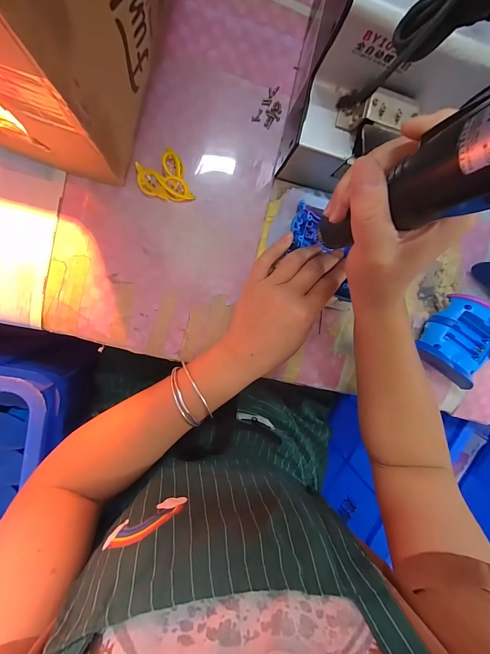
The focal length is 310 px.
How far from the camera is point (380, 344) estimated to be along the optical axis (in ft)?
0.86

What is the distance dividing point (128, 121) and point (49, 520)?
0.34 m

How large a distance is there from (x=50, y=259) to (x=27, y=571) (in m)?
0.26

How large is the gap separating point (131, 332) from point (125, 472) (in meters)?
0.14

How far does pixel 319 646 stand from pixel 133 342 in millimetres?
282

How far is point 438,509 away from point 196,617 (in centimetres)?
21.8

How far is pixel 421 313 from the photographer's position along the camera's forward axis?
380mm

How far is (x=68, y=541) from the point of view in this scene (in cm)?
23.9

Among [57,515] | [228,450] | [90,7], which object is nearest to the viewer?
[90,7]

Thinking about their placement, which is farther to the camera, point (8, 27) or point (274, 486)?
point (274, 486)

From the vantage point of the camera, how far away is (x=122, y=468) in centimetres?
28.8

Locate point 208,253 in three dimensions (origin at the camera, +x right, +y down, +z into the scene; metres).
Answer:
(-0.041, -0.080, 0.336)

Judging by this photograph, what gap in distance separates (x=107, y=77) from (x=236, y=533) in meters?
0.33

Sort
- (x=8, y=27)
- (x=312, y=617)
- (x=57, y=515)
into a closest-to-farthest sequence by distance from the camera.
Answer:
(x=8, y=27) → (x=312, y=617) → (x=57, y=515)

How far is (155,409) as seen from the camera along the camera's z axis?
312mm

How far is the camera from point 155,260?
1.079 ft

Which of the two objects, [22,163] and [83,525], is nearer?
[83,525]

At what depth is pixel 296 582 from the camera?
0.20 metres

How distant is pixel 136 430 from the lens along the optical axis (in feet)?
0.99

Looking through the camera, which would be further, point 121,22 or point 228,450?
point 228,450

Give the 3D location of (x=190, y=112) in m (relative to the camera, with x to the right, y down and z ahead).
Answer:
(-0.056, -0.221, 0.315)

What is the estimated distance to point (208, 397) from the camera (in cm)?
29.8

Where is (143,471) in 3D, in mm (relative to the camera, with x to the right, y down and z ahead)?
(-101, 143, 302)
